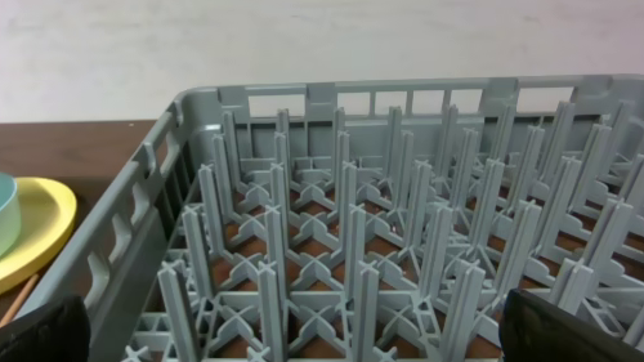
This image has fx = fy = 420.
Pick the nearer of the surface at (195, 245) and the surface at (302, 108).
surface at (195, 245)

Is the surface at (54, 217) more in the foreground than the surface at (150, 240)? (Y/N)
N

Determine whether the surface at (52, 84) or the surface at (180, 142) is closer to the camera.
surface at (180, 142)

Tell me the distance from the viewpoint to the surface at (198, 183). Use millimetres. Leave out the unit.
425

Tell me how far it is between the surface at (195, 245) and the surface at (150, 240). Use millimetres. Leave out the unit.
56

